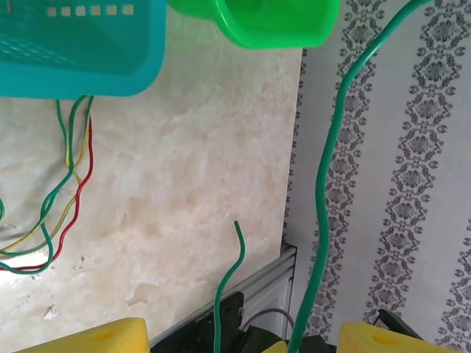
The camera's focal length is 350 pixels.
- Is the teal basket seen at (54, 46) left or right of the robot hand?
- Left.
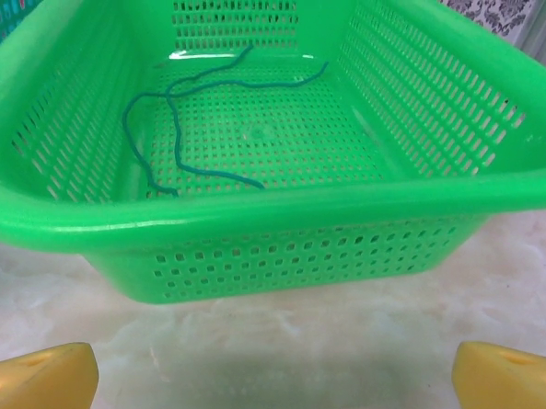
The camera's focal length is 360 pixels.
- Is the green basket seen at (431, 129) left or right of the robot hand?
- Right.
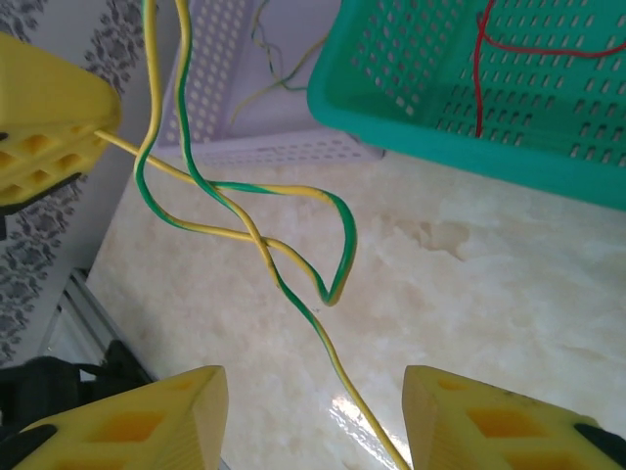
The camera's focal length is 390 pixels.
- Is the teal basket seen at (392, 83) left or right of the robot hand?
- Right.
